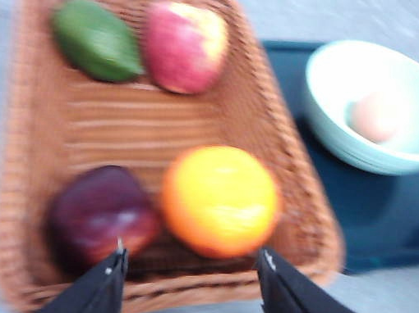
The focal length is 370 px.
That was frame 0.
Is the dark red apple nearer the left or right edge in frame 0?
left

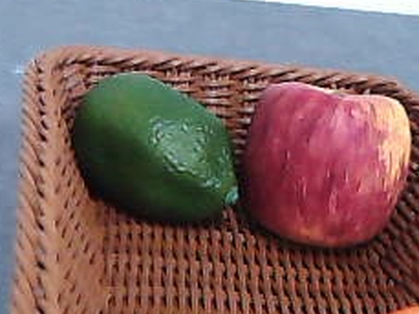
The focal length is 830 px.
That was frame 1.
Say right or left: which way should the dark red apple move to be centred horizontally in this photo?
left

